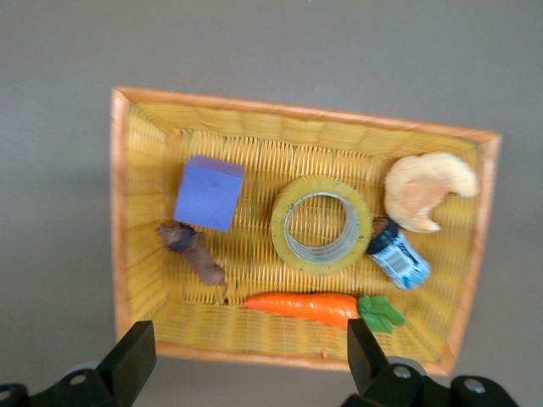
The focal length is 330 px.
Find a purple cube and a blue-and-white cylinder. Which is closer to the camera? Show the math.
Purple cube: pixel (208, 192), depth ≈ 33.6 cm
Blue-and-white cylinder: pixel (399, 259), depth ≈ 37.6 cm
Compare the depths: 33.6 < 37.6
Closer: purple cube
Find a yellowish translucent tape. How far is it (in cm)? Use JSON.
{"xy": [321, 224], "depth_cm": 41.1}
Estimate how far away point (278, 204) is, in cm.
35.8
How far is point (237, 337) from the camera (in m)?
0.389
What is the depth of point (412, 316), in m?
0.425
